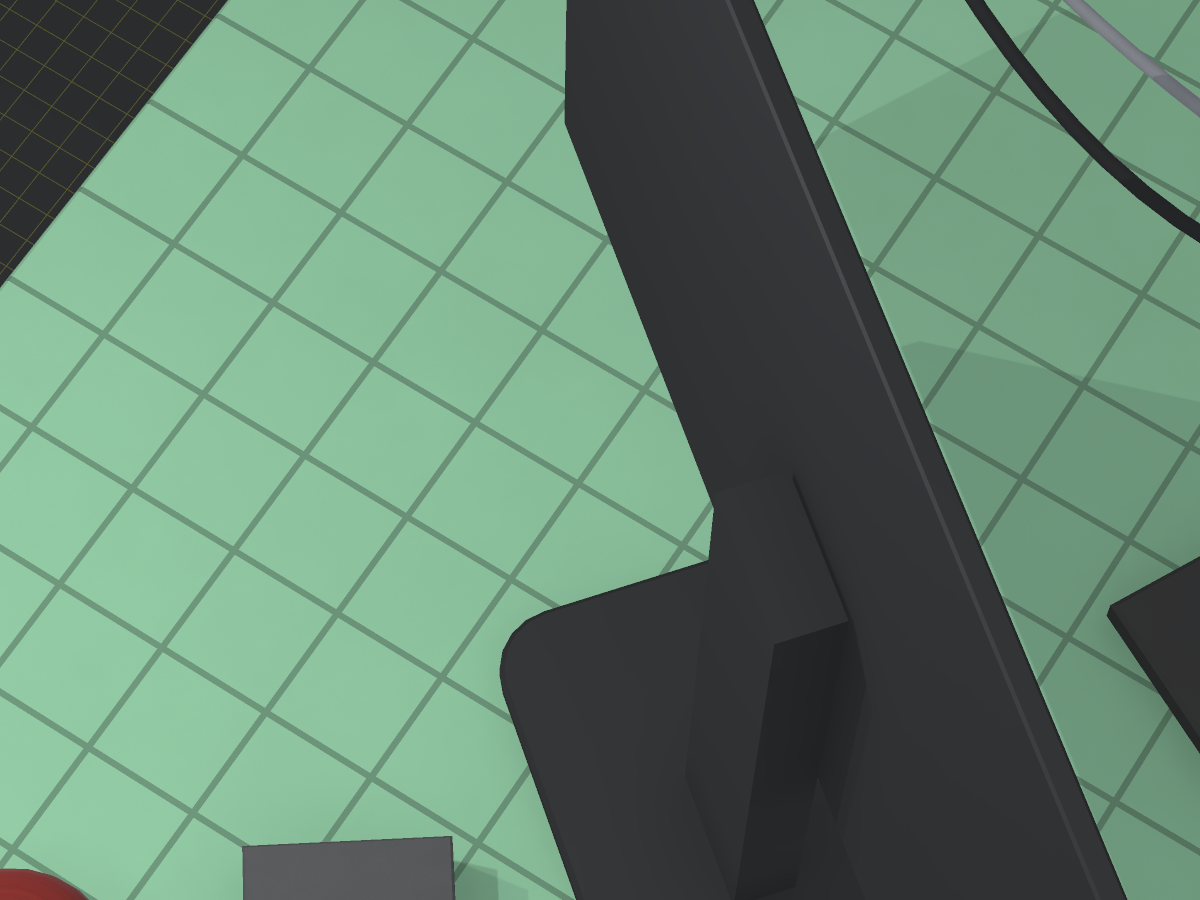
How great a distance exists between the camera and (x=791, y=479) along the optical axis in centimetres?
125.9

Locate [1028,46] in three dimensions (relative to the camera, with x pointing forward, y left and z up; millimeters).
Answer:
(1649, -180, 170)

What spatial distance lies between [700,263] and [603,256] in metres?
0.299

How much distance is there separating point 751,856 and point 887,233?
0.305 metres

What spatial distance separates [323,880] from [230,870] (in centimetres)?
4.9

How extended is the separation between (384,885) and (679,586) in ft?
0.563

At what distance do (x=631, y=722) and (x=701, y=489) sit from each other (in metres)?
0.107

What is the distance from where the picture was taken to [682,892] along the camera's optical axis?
1483 millimetres

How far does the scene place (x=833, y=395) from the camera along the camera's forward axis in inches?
46.01

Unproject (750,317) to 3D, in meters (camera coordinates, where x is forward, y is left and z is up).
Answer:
(1.254, -0.048, 0.042)

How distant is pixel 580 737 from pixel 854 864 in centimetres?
17.8

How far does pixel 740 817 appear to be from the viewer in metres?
1.402

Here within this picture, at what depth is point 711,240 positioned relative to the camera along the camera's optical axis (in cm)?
127.9

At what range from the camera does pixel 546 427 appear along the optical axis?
1.573 metres

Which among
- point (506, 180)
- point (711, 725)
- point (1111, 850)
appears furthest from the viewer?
point (506, 180)

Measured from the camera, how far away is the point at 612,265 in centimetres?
160.4

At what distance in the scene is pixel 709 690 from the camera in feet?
4.543

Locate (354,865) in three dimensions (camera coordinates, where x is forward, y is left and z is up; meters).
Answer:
(1.465, 0.092, -0.155)

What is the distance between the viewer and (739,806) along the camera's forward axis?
4.582 ft

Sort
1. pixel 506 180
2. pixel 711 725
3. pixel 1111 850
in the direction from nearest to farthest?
1. pixel 711 725
2. pixel 1111 850
3. pixel 506 180

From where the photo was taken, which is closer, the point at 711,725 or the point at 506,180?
the point at 711,725
